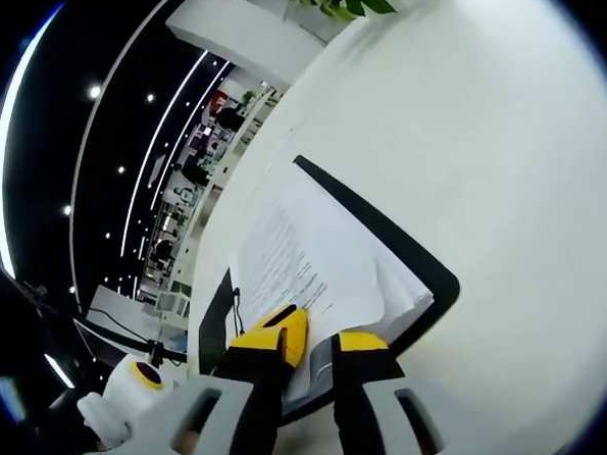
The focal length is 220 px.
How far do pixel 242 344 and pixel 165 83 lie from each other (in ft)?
17.095

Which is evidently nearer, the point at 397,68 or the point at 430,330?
the point at 430,330

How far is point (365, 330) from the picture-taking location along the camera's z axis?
0.105 meters

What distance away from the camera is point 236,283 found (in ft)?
1.062

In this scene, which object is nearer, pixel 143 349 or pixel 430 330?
pixel 430 330

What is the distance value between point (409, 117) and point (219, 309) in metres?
0.433

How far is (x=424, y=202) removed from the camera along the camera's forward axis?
129 millimetres

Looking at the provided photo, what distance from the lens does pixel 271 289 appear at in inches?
8.79

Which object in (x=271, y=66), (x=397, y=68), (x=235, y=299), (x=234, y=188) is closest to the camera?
(x=397, y=68)

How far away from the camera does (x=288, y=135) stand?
0.470 metres

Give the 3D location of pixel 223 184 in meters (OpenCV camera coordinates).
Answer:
(-0.891, -0.493, 2.275)

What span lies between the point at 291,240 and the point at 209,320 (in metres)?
0.335

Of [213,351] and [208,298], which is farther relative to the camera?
[208,298]

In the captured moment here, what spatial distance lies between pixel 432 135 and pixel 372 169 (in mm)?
65

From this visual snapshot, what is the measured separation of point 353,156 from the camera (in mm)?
220

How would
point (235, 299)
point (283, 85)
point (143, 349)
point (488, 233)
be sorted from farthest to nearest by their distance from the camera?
point (283, 85), point (143, 349), point (235, 299), point (488, 233)

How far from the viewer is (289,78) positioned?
7.097ft

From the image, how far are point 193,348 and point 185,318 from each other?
3.030 metres

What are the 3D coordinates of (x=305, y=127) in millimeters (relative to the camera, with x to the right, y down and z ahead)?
(4, -200, 397)

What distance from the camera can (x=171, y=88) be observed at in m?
3.396

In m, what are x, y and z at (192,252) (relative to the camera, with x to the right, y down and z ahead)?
(-1.403, 0.304, 2.452)

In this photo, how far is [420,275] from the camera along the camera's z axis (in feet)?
0.362

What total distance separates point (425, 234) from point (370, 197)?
6.5 centimetres
